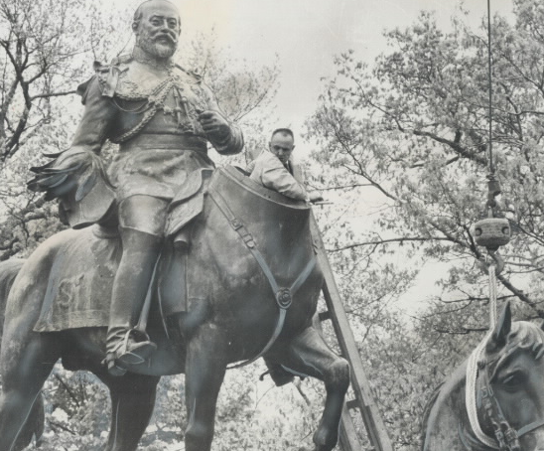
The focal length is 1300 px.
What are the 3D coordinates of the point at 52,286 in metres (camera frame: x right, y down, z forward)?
(-1.28, 0.36, 7.57)

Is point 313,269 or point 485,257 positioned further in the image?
point 485,257

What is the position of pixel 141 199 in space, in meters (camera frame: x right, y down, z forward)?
(-0.73, -0.15, 7.23)

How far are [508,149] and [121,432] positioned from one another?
1057 cm

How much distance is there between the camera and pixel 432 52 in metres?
18.8

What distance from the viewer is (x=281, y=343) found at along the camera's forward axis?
7044mm

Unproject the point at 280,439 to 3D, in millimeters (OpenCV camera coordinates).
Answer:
(119, 3026, 18428)

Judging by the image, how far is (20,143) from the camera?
19.4 m

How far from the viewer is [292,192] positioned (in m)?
6.82

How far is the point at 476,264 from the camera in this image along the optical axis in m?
17.1

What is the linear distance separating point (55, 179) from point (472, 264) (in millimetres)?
10780

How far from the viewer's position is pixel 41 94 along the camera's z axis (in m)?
19.7

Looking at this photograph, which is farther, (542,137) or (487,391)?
(542,137)

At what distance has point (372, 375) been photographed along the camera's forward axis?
17.3 metres

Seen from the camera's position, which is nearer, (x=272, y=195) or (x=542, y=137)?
(x=272, y=195)

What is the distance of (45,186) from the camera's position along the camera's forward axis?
291 inches

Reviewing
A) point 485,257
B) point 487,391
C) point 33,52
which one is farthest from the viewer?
point 33,52

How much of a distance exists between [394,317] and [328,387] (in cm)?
1135

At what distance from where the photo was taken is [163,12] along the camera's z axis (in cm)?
756

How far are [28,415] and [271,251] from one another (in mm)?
1946

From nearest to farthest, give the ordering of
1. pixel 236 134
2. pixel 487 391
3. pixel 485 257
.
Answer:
pixel 487 391 → pixel 236 134 → pixel 485 257

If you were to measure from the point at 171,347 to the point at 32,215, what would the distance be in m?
11.8

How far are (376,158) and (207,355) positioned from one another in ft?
39.5
